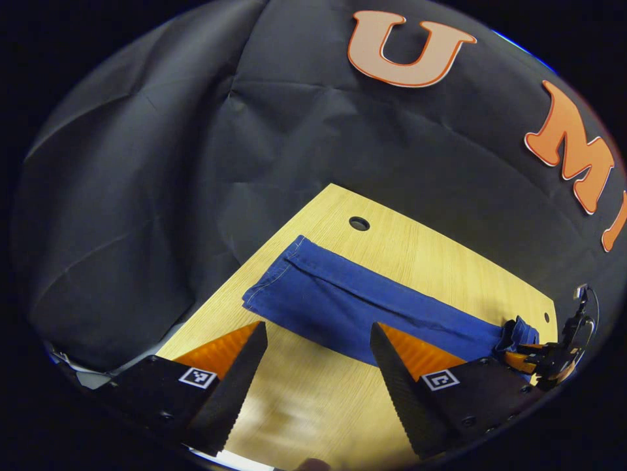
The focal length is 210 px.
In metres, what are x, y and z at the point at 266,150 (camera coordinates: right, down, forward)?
(-0.135, -0.271, 0.536)

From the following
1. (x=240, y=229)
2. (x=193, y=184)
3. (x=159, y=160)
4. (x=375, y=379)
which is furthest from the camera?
(x=240, y=229)

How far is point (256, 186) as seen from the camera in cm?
62.8

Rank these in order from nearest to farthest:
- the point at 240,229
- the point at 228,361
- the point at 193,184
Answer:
the point at 228,361, the point at 193,184, the point at 240,229

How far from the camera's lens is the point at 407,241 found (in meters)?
0.52

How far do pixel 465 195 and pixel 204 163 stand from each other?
0.70 metres

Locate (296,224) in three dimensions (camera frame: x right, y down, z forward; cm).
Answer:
(-4.0, -3.0, 48.5)

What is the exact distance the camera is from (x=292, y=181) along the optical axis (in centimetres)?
60.9

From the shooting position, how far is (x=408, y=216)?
0.58 metres

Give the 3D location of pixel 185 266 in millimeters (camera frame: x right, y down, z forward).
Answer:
(-448, 119, 624)

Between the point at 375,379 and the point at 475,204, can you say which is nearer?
the point at 375,379

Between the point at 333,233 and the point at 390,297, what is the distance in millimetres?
209

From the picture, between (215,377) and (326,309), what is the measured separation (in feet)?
0.95

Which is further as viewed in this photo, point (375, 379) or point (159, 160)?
point (159, 160)

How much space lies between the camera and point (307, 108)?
0.42 meters

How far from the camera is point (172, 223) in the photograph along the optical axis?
490 mm

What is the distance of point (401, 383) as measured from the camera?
7.4 centimetres

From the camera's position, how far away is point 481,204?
1.356ft

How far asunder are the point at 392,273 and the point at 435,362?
372 millimetres

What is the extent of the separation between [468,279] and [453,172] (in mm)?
333

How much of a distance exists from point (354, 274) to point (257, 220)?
1.437 feet

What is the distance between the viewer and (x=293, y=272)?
0.38 metres

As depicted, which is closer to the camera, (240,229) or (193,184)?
(193,184)
